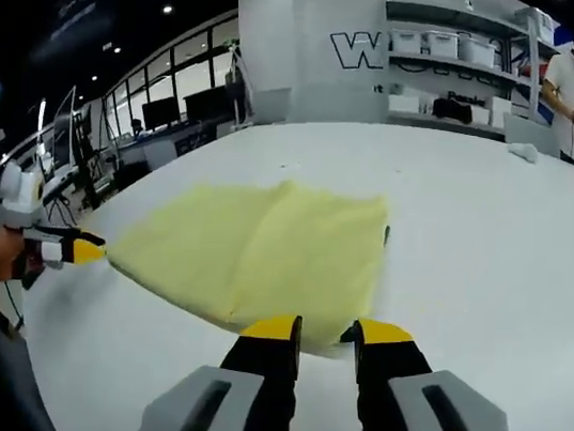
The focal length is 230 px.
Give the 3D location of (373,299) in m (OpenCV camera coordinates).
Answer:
(0.067, 0.068, 0.161)

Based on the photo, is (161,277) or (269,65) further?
(269,65)

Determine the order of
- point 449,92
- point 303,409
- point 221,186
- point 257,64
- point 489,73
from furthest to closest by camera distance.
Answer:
point 257,64 > point 449,92 > point 489,73 > point 221,186 > point 303,409

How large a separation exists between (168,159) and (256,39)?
165.4 cm

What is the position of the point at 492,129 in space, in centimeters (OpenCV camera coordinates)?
(174.2, -76.8, 124.2)

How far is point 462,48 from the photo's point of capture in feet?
3.465

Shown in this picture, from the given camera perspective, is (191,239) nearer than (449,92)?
Yes

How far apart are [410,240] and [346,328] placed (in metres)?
0.135

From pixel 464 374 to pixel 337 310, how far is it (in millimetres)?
105

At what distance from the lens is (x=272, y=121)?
2.225m

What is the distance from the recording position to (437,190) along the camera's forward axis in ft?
0.969

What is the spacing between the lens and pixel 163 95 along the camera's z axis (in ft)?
12.212

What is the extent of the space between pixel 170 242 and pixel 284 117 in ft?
6.999

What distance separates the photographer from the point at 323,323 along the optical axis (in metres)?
0.136

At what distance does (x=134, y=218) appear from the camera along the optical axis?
36.1 cm

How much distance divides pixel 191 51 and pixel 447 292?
15.025 feet

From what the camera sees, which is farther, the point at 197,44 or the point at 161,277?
the point at 197,44

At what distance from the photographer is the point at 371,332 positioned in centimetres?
8.4

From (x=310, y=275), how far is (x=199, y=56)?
4.333 meters

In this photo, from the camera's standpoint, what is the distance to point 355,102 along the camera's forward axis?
7.267 ft

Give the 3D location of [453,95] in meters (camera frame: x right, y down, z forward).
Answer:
(1.746, -1.330, 1.690)

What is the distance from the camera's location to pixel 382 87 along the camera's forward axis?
2.011 metres

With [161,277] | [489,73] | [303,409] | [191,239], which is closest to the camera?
[303,409]
